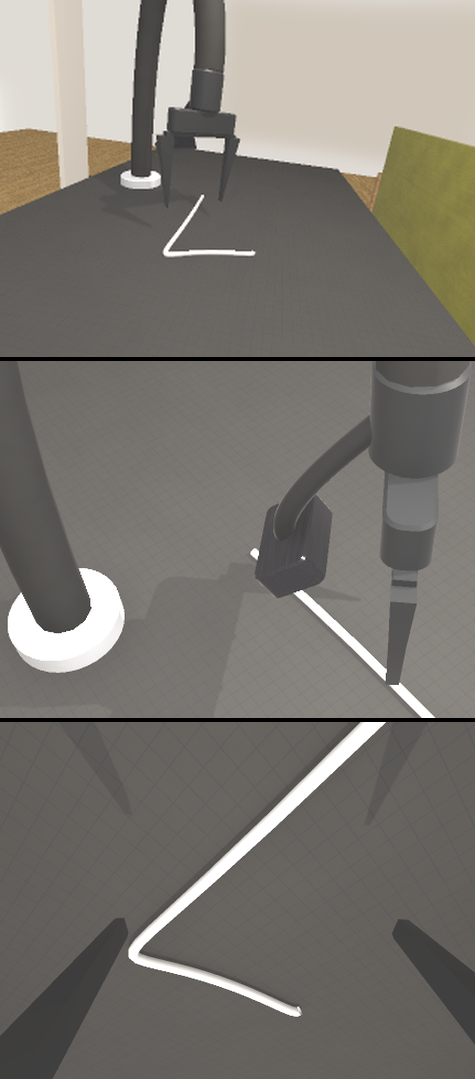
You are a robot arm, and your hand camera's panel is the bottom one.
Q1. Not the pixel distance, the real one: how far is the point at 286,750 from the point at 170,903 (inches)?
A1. 3.7 in

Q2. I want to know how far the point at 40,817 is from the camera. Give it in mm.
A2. 118 mm

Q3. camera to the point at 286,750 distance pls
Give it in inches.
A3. 3.9 in

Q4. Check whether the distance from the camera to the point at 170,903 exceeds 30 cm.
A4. no

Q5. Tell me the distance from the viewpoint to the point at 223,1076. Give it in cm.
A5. 26.1 cm

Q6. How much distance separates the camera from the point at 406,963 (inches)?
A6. 6.4 in

